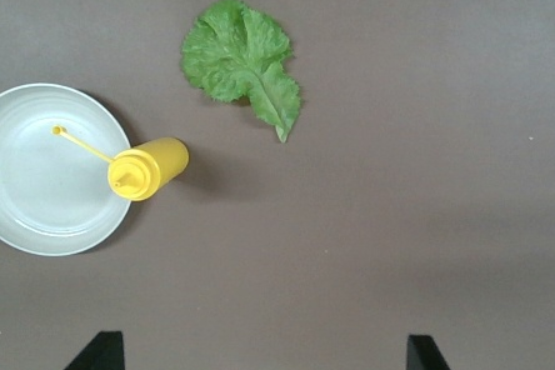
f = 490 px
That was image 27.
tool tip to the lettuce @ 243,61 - 43 centimetres.
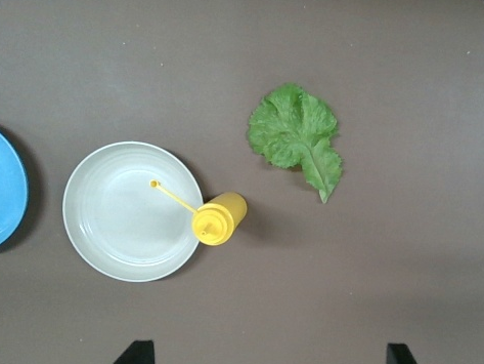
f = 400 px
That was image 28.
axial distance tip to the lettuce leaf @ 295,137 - 41 centimetres.
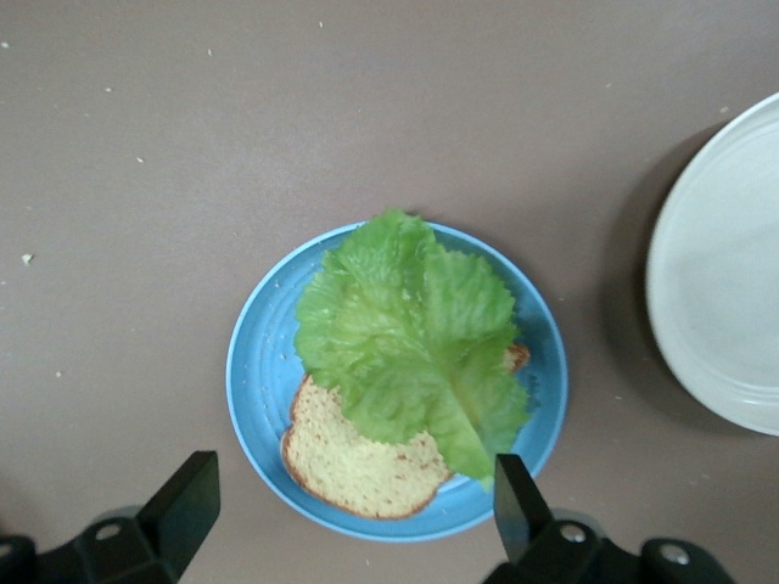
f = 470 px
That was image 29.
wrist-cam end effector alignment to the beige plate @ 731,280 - Right by 21 centimetres / up by 5 centimetres.
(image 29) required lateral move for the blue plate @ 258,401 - Left.
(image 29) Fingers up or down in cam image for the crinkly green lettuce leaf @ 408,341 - Up.
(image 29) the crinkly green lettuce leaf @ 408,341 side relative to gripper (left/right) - Right.
